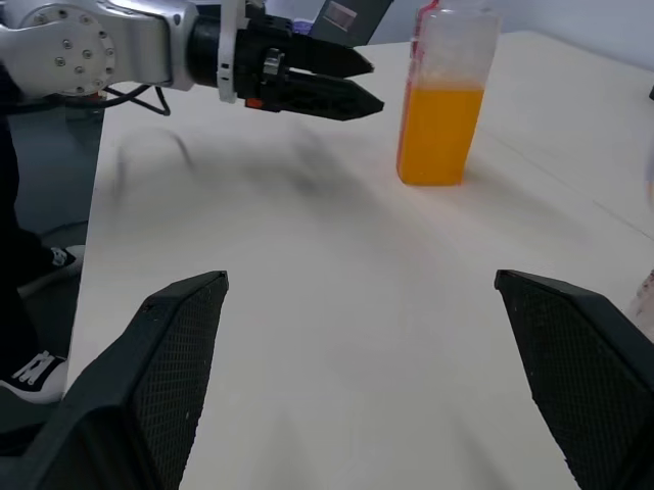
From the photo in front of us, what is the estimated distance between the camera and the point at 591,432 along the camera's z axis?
0.068 meters

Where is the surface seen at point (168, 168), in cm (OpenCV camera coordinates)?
(-13.7, -6.9, 35.9)

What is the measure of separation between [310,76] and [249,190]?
106 mm

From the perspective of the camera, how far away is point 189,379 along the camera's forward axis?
7.6 cm

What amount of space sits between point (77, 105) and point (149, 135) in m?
0.111

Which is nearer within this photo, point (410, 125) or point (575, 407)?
point (575, 407)

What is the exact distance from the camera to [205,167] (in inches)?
14.20

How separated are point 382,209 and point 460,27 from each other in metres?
0.135

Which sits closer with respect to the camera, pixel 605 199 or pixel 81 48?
pixel 81 48

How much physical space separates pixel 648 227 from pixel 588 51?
52.1cm

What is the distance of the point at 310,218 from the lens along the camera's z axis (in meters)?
0.306

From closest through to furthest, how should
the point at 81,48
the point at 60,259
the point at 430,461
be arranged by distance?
1. the point at 430,461
2. the point at 81,48
3. the point at 60,259

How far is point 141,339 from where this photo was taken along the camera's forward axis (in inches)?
2.61

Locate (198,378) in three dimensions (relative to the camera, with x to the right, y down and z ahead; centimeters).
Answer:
(-2.5, 2.7, 8.2)

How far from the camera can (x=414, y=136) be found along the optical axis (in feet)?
1.024

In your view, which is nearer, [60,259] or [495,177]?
[495,177]

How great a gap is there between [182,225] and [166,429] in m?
0.250

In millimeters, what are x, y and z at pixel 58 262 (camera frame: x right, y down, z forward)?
(-682, 42, 1036)

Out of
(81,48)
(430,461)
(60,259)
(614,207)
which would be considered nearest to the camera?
(430,461)

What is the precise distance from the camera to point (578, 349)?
0.071 metres

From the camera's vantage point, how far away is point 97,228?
0.296 metres

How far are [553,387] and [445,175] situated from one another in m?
0.277

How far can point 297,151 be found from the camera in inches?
15.17
